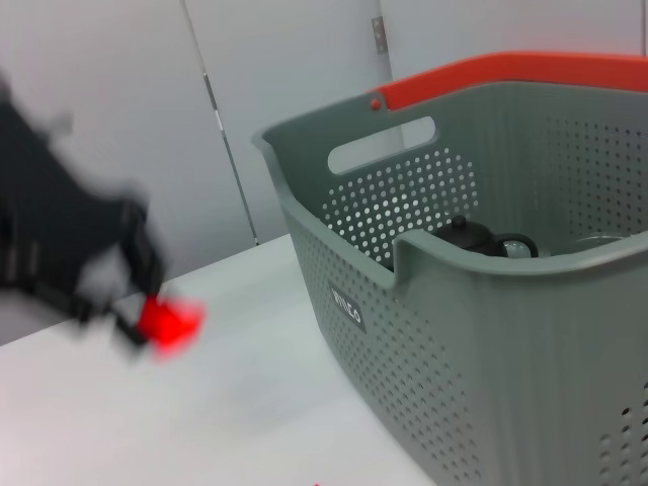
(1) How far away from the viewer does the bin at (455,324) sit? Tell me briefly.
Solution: Estimated at 271 mm.
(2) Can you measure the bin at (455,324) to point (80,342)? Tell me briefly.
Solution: approx 515 mm
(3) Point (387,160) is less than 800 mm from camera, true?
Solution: yes
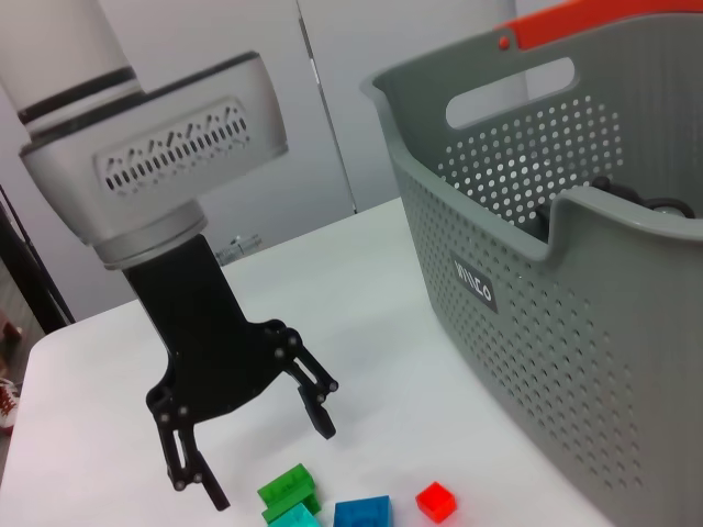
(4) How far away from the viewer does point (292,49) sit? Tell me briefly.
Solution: Estimated at 767 mm.
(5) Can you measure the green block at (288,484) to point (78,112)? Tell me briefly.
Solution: approx 243 mm
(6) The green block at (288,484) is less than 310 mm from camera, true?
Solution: no
